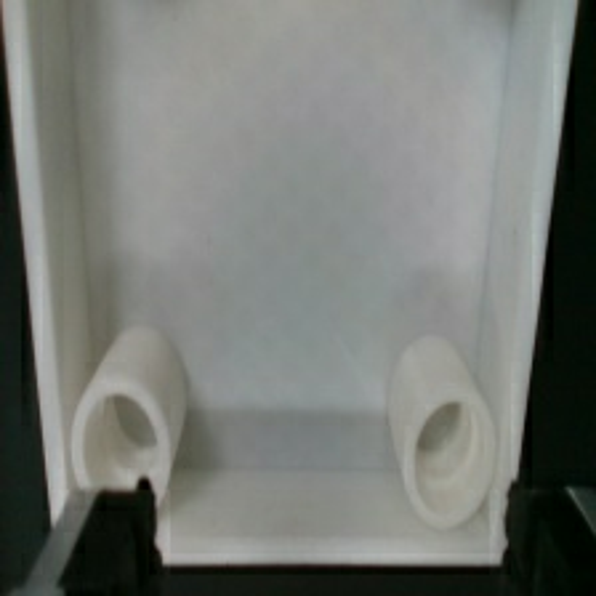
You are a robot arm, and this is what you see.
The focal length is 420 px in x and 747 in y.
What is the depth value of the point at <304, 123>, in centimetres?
15.1 cm

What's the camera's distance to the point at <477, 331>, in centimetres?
16.5 cm

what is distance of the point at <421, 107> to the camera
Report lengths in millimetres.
152 mm

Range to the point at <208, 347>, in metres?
0.163 m

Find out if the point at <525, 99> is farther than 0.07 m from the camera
yes

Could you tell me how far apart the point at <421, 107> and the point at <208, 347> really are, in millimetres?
94 mm

